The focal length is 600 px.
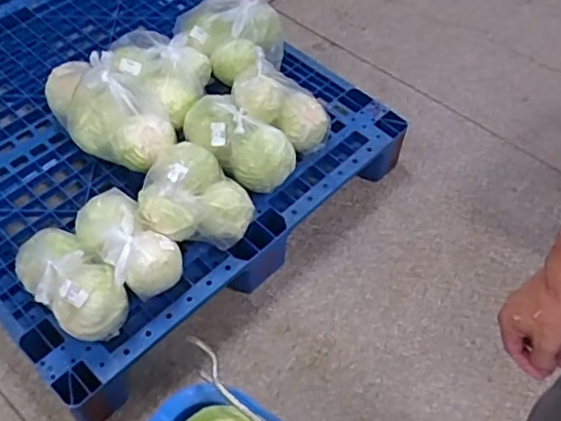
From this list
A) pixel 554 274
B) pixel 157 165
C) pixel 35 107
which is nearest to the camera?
pixel 554 274

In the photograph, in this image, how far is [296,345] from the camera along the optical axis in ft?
4.186

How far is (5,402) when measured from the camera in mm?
1197

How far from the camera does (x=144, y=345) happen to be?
112.0 centimetres

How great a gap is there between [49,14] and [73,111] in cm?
62.5

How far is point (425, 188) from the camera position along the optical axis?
152.1 cm

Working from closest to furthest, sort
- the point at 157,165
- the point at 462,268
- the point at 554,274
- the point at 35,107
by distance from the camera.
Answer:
1. the point at 554,274
2. the point at 157,165
3. the point at 462,268
4. the point at 35,107

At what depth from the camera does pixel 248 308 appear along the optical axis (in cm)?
132.8

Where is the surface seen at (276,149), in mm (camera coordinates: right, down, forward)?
(-8, -128, 1258)

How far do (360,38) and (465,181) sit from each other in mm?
587

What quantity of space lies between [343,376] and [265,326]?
0.634 feet

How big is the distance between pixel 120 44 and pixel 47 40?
0.403m

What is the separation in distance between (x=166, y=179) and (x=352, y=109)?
21.50 inches

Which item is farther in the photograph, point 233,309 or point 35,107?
point 35,107

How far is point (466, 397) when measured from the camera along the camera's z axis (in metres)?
1.219

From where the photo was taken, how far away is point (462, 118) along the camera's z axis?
1.638 m

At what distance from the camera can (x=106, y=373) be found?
109.3 centimetres

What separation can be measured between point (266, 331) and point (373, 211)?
403 mm

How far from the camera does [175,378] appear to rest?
124.0cm

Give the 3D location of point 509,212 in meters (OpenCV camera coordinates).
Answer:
(0.547, 0.003, 1.459)

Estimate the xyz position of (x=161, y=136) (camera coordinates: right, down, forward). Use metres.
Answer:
(-0.254, -0.159, 1.272)

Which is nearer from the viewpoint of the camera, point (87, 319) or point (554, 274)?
point (554, 274)
